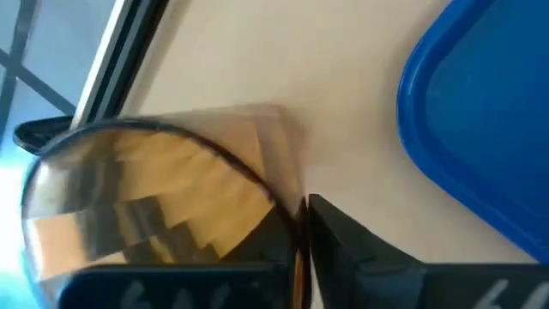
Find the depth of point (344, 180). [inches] approximately 8.6 inches
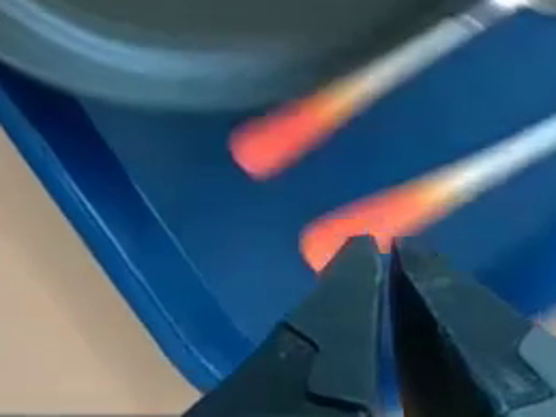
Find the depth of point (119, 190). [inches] approximately 11.6 inches
